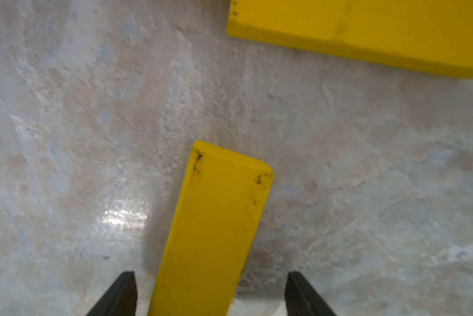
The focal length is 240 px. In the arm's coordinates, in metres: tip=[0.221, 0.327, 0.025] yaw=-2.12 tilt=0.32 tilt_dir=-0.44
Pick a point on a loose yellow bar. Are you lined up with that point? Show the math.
Loose yellow bar: pixel (211, 229)
Where the gripper would land: (215, 285)
Error right in the image ≈ -0.002 m
Error up in the image ≈ 0.025 m
Image right, in the arm's axes = (cos(yaw), sin(yaw)) = (cos(-2.12), sin(-2.12)) = (-0.522, -0.853)
Image up, in the arm's axes = (-sin(yaw), cos(yaw)) = (0.853, -0.522)
Move = error right * image right + error up * image up = -0.002 * (-0.522, -0.853) + 0.025 * (0.853, -0.522) = (0.022, -0.011) m
Goal = tip + move = (0.221, 0.327) + (0.022, -0.011) = (0.243, 0.316) m
Length of the move = sqrt(0.022^2 + (-0.011)^2) = 0.025 m
Lined up (within 0.02 m)? 0.025 >= 0.02, so no
